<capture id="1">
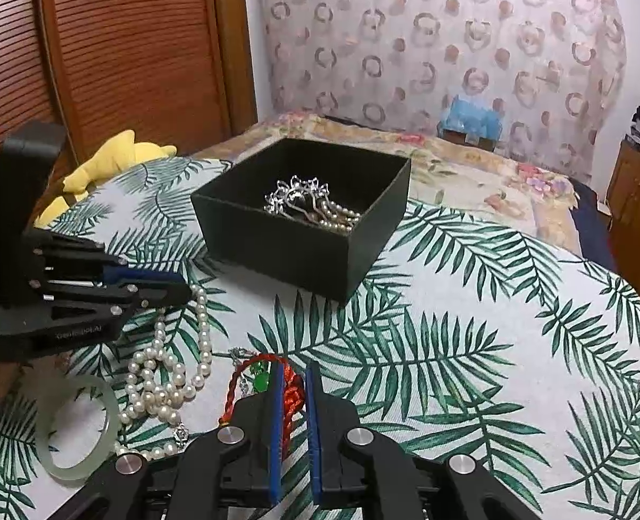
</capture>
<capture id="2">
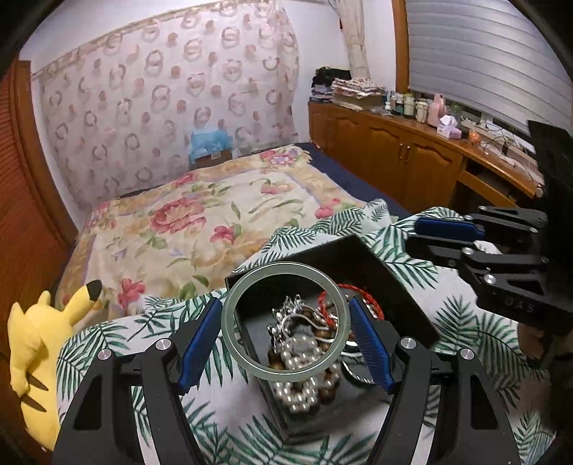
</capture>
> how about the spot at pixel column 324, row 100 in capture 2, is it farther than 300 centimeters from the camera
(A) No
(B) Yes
(A) No
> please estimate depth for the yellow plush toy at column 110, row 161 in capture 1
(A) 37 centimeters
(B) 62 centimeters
(B) 62 centimeters
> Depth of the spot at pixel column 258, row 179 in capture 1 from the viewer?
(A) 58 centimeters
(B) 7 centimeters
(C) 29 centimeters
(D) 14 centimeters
(C) 29 centimeters
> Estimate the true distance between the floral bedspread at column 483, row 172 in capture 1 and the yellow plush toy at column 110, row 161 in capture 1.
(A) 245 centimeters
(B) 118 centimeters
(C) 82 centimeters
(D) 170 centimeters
(B) 118 centimeters
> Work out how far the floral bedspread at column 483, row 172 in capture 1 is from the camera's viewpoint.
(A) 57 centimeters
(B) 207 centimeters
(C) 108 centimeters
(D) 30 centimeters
(C) 108 centimeters
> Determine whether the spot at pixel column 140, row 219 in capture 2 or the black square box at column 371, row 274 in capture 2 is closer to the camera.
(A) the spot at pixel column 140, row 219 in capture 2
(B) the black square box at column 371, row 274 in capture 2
(B) the black square box at column 371, row 274 in capture 2
